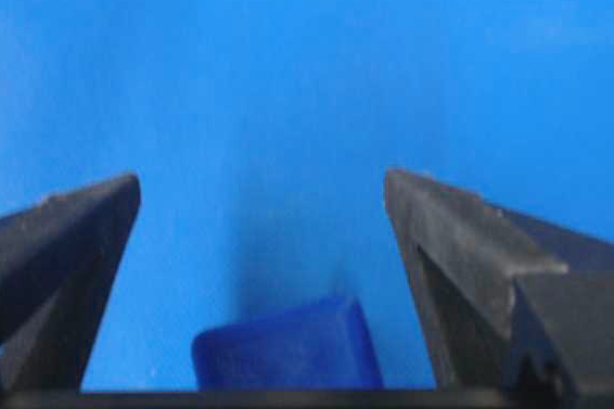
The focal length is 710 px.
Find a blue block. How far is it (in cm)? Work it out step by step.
Location: (283, 354)
Edge pixels: (192, 346), (371, 341)
Size in pixels = √((371 − 192)² + (346 − 341)²) = 179 px
True size ≈ 4.0 cm
Distance from the camera = focal length × true size ÷ size in pixels = 710 × 4.0 ÷ 179 = 15.9 cm
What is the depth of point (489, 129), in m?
0.217
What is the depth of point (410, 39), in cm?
22.6
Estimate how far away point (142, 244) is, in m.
0.212
